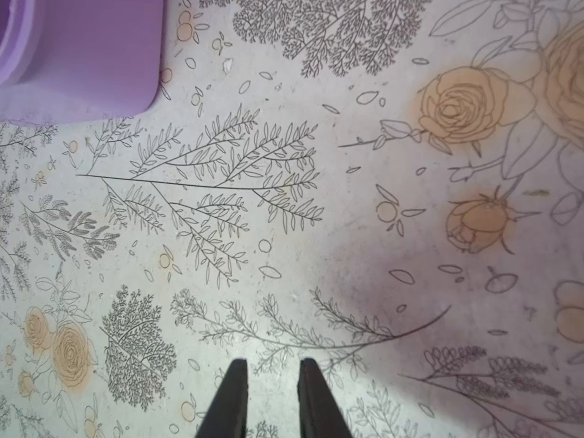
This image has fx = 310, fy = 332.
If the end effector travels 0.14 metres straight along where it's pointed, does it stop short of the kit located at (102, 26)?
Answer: no
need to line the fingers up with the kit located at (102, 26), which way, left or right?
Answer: Measured against the claw, the kit located at (102, 26) lies left.
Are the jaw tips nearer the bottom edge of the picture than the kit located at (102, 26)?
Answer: Yes.
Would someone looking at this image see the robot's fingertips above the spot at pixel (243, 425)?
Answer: Yes.
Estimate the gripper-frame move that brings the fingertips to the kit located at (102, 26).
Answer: Using the gripper's own axes, the move from the fingertips to the kit located at (102, 26) is 0.075 metres to the left, 0.090 metres up and 0.099 metres forward.
